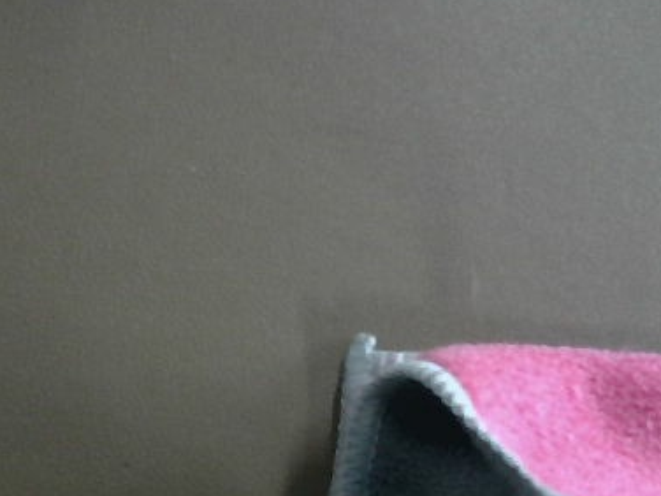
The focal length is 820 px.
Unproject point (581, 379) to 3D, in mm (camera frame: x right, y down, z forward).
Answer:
(49, 26, 158)

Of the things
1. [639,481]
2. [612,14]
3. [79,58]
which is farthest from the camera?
[612,14]

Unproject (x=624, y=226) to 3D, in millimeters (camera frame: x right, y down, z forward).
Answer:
(66, -5, 182)

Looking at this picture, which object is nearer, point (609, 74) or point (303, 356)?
point (303, 356)

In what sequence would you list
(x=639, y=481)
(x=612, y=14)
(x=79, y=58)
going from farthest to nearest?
1. (x=612, y=14)
2. (x=79, y=58)
3. (x=639, y=481)

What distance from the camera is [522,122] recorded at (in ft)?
0.603

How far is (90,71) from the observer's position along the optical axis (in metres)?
0.171

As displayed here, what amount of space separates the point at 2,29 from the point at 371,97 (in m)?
0.077

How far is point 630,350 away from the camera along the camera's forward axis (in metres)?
0.176

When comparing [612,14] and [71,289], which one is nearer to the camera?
[71,289]

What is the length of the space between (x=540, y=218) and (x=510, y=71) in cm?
3.4

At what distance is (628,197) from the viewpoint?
0.604 feet

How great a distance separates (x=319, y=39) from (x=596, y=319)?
0.085m

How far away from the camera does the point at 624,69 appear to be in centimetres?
19.1

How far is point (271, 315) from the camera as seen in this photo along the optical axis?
167 millimetres

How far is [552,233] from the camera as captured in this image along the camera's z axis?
0.179 m

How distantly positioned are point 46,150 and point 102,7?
0.033 m

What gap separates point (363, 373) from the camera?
163 millimetres

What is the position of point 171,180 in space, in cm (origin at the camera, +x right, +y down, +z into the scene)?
(-3.3, -1.4, 16.9)

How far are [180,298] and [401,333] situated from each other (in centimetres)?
4.6

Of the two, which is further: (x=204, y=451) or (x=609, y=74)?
(x=609, y=74)

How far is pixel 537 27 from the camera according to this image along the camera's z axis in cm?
18.9
